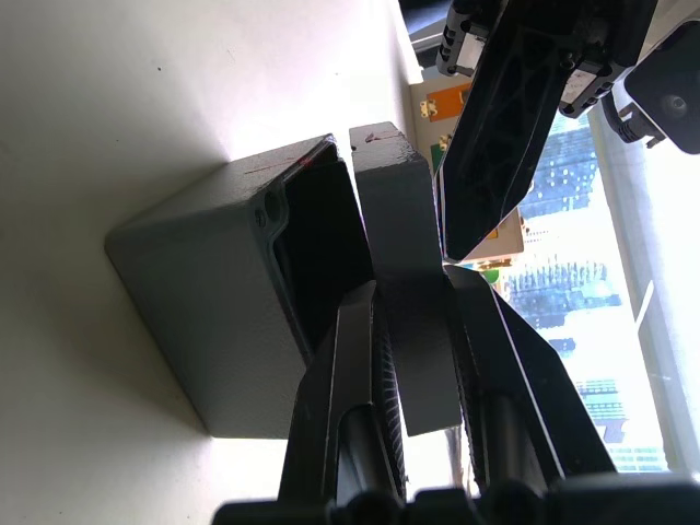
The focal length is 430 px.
**Question:** depth of the surface at (176, 339)
(in centimetres) Number only.
**Answer:** 10.4

**Question:** Compute the depth of the box at (213, 312) in camera coordinates. (in centimetres) Number only.
**Answer:** 9.9

**Question:** Quick one: depth of the surface at (150, 399) in centimetres? Number only.
**Answer:** 10.2

**Question:** Work out how far the surface at (136, 224) is from the camera's viewpoint. (in centimetres) Number only.
**Answer:** 9.4

**Question:** Compare the depth of the surface at (189, 80) and the surface at (19, 335). Which is farther?
**Answer:** surface at (189, 80)

**Question:** Which is closer: the surface at (286, 43), the surface at (696, 144)?
**Answer:** surface at (696, 144)

**Question:** How far are the box at (213, 312) and the surface at (286, 43) from each other in centimetres? Number only.
**Answer:** 16.3

**Question:** Checking: how far is the surface at (696, 144) from the surface at (150, 399) in centimetres? Number only.
**Answer:** 19.4

